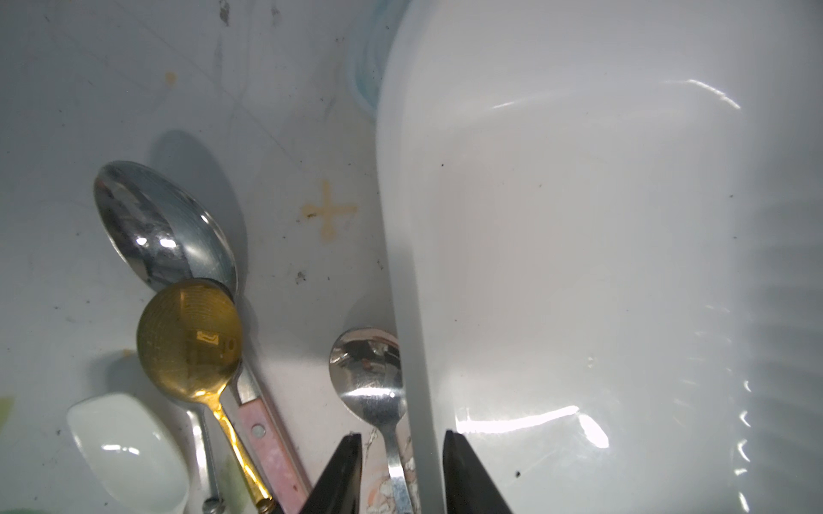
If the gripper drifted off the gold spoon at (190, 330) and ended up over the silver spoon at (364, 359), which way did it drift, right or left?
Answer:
Right.
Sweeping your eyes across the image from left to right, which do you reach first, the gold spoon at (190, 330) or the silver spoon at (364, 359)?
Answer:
The gold spoon.
